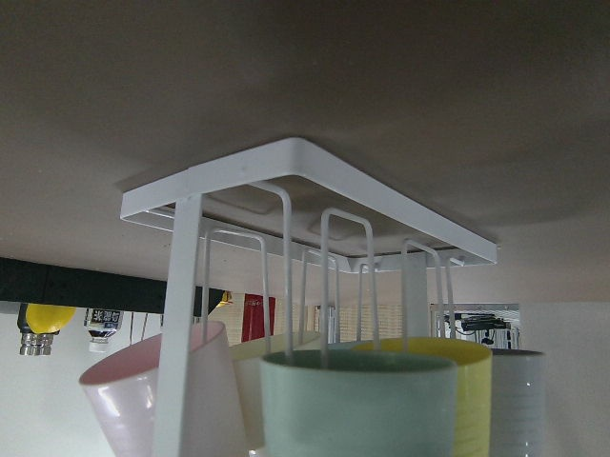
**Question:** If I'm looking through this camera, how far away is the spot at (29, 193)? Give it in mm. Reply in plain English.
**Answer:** The camera sees the spot at (29, 193) at a depth of 249 millimeters.

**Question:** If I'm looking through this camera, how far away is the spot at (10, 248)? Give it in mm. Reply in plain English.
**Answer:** The camera sees the spot at (10, 248) at a depth of 432 millimeters.

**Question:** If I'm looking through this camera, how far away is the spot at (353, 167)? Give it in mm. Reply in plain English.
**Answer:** The camera sees the spot at (353, 167) at a depth of 188 millimeters.

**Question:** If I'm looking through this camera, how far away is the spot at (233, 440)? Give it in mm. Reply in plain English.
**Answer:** The camera sees the spot at (233, 440) at a depth of 225 millimeters.

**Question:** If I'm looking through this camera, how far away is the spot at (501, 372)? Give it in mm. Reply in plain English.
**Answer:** The camera sees the spot at (501, 372) at a depth of 248 millimeters.

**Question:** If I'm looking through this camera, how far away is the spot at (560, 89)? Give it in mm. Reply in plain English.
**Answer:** The camera sees the spot at (560, 89) at a depth of 128 millimeters.

